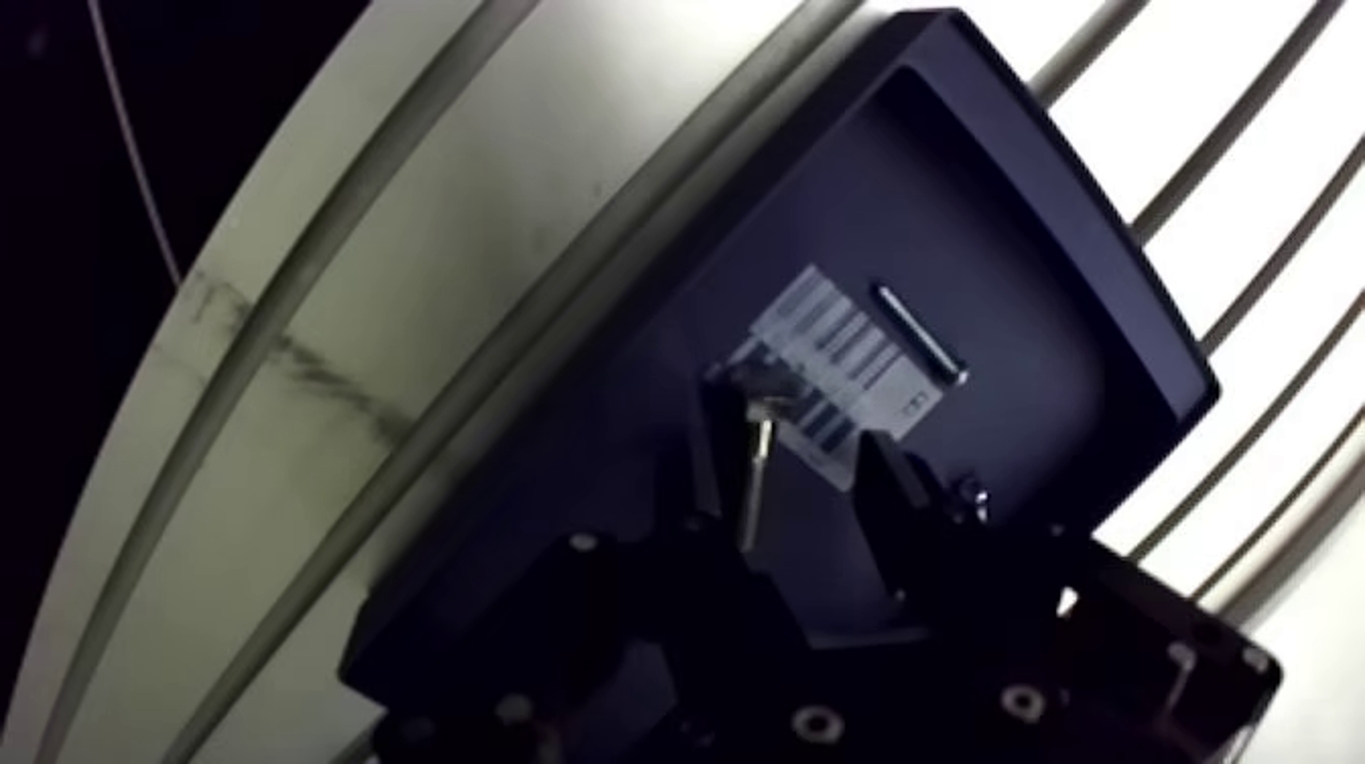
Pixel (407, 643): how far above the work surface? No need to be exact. approx. 1 inch
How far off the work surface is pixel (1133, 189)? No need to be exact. approx. 0 inches
